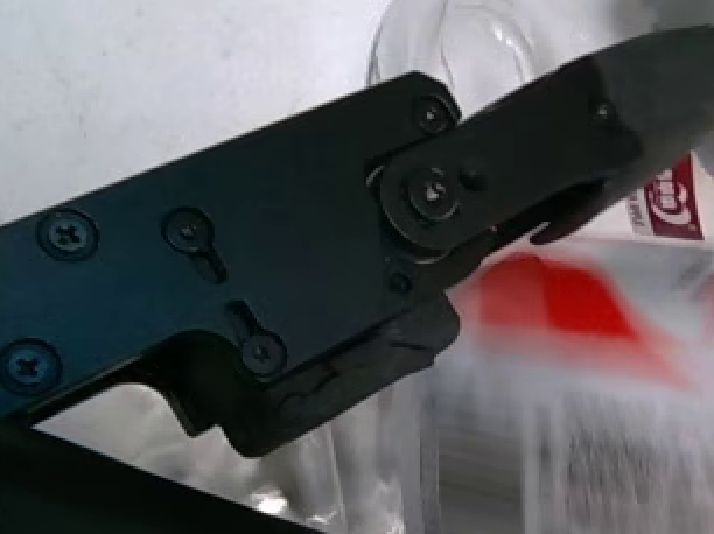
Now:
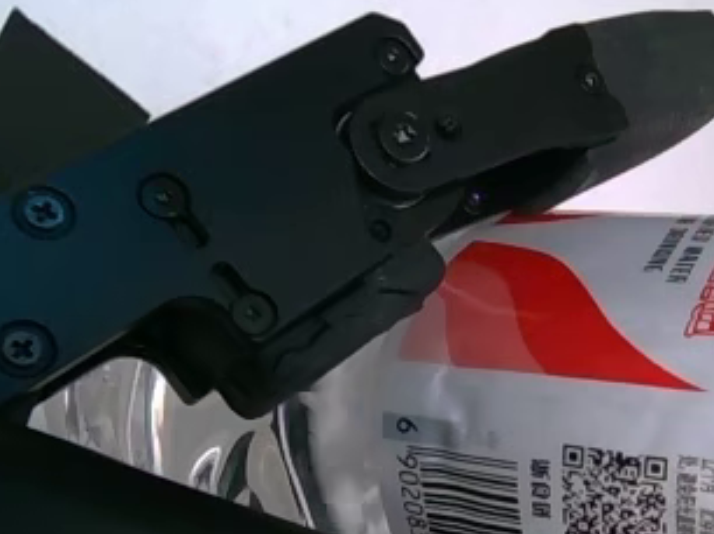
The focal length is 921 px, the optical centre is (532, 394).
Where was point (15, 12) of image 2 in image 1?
out of view
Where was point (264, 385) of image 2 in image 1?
on the gripper
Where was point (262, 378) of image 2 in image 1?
on the gripper
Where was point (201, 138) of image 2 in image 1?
on the gripper
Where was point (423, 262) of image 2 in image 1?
on the gripper
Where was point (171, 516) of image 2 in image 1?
on the gripper
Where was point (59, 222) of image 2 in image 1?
on the gripper
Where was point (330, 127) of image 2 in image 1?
on the gripper
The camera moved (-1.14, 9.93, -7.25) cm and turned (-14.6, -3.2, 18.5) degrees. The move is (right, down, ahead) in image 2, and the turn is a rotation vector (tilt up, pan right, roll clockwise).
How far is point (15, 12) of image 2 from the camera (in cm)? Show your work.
Same point in image 1: out of view, so can't triangulate
Depth ≈ 15.9 cm
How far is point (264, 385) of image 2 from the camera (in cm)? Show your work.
Same point in image 1: it moves with the camera, so can't triangulate
Depth ≈ 8.1 cm
